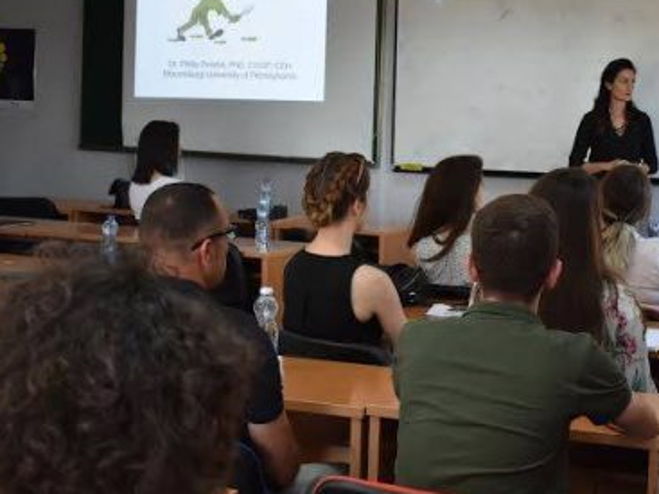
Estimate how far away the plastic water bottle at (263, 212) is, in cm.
614.6
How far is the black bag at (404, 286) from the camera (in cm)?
455.5
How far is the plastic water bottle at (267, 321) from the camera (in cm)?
343.2
